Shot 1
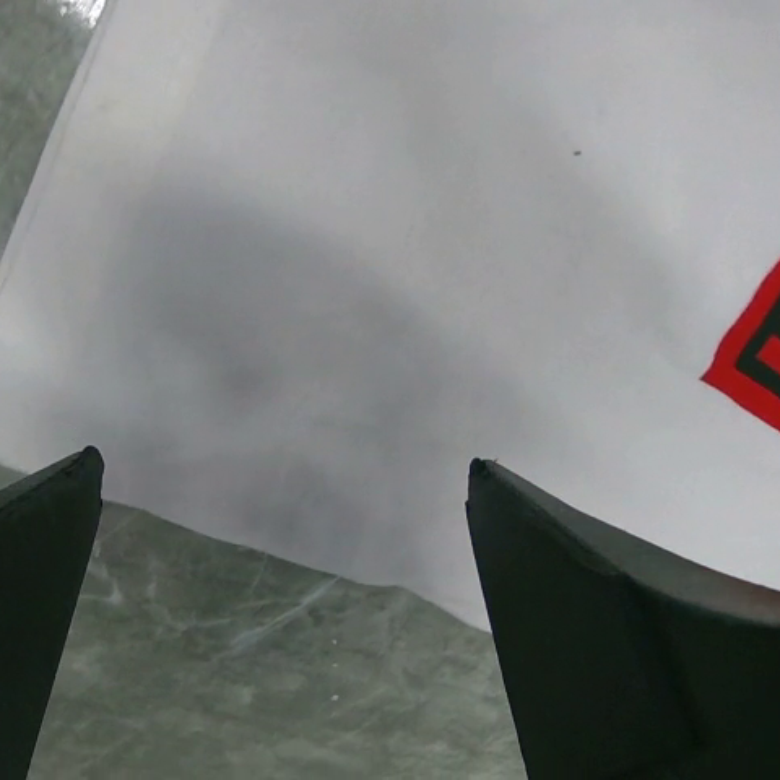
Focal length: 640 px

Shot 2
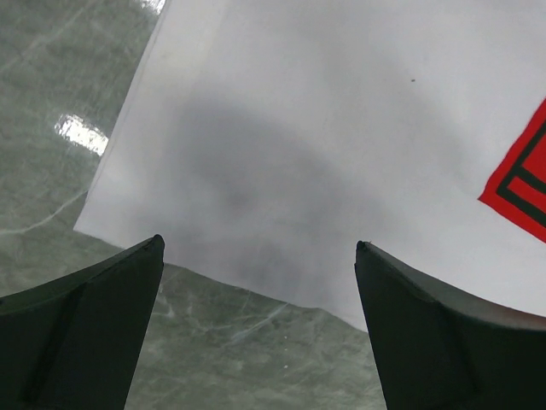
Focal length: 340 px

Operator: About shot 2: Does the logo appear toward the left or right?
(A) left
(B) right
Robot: (B) right
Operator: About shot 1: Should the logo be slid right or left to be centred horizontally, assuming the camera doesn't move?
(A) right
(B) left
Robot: (B) left
